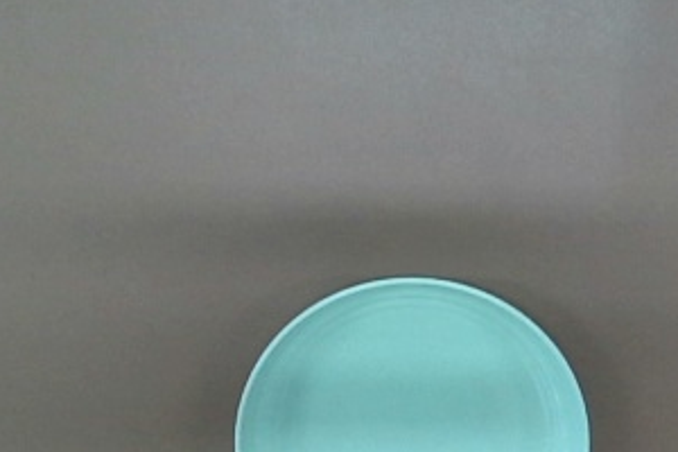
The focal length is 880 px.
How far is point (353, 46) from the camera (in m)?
0.460
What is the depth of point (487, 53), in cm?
46.1
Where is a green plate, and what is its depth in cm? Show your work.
Pixel: (410, 414)
Endpoints: (236, 442), (588, 442)
Apparent size = 588 − 236 = 352 px
Actual size ≈ 19.6 cm
Depth = focal length × actual size / apparent size = 880 × 19.6 / 352 = 49.0 cm
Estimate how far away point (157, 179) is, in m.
0.476
